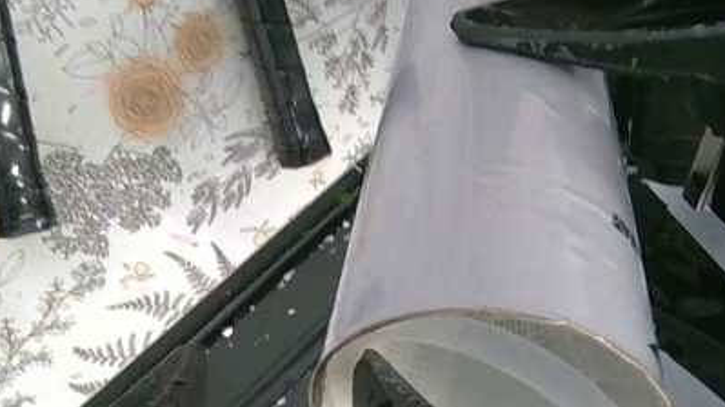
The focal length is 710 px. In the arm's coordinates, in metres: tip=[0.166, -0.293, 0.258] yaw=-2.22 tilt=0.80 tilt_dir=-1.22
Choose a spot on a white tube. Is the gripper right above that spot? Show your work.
White tube: at (491, 280)
Going straight down, the gripper lands at: (276, 360)
Offset right in the image: about 0.025 m
Offset up in the image: about 0.022 m
Image right, in the arm's axes = (cos(yaw), sin(yaw)) = (cos(-2.22), sin(-2.22)) = (-0.605, -0.797)
Image up, in the arm's axes = (-sin(yaw), cos(yaw)) = (0.797, -0.605)
Move = offset right * image right + offset up * image up = 0.025 * (-0.605, -0.797) + 0.022 * (0.797, -0.605) = (0.002, -0.033) m
Goal = tip + move = (0.166, -0.293) + (0.002, -0.033) = (0.168, -0.326) m
Length of the move = sqrt(0.002^2 + (-0.033)^2) = 0.033 m
Lined up (within 0.02 m)? 0.033 >= 0.02, so no
